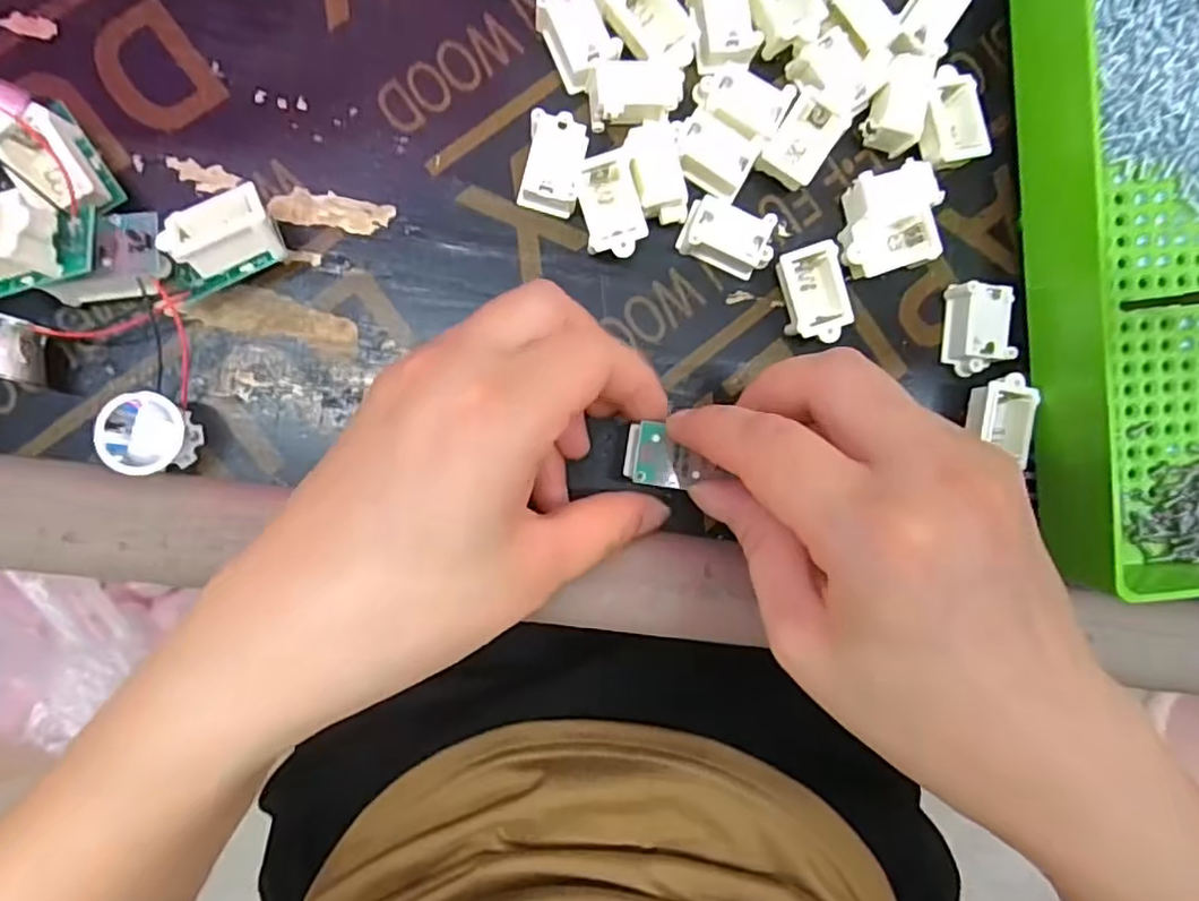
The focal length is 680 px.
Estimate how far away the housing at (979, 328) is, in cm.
22.5
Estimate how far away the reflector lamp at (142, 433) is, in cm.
19.7
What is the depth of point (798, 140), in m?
0.210
